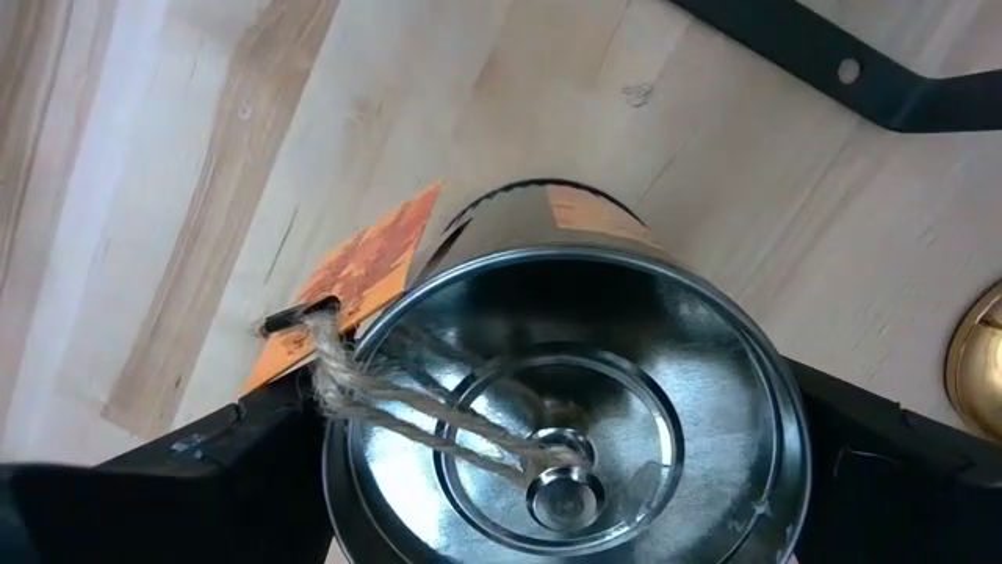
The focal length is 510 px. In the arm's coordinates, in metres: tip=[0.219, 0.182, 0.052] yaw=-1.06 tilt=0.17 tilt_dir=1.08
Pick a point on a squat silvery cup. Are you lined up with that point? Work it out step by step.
Squat silvery cup: pixel (565, 423)
Where the gripper would land: (551, 376)
Gap right in the image ≈ 0.002 m
Gap up in the image ≈ 0.003 m
Image right, in the arm's axes = (cos(yaw), sin(yaw)) = (cos(-1.06), sin(-1.06)) = (0.489, -0.872)
Image up, in the arm's axes = (-sin(yaw), cos(yaw)) = (0.872, 0.489)
Move = gap right × image right + gap up × image up = 0.002 × (0.489, -0.872) + 0.003 × (0.872, 0.489) = (0.004, 0.000) m
Target = tip + move = (0.219, 0.182) + (0.004, 0.000) = (0.223, 0.182) m
Distance to move = √(0.004² + 0.000²) = 0.004 m
Lined up (within 0.02 m)? 0.004 < 0.02, so yes
